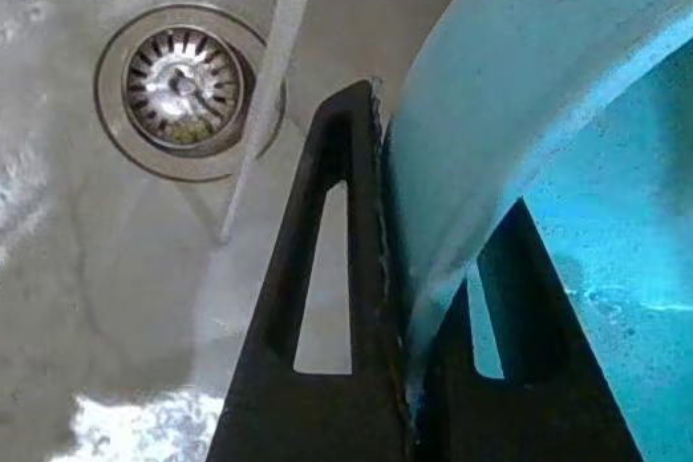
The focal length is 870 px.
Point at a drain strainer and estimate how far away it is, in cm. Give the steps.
Location: (174, 73)
Endpoints: (156, 173), (191, 6)
Apparent span = sqrt((191 - 156)^2 + (173 - 6)^2) = 171 px
Physical span: about 10.9 cm
Depth = focal length * physical span / apparent span = 870 * 10.9 / 171 = 55.5 cm
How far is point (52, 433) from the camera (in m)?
0.455
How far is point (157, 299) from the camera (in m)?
0.489
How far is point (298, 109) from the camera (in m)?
0.538
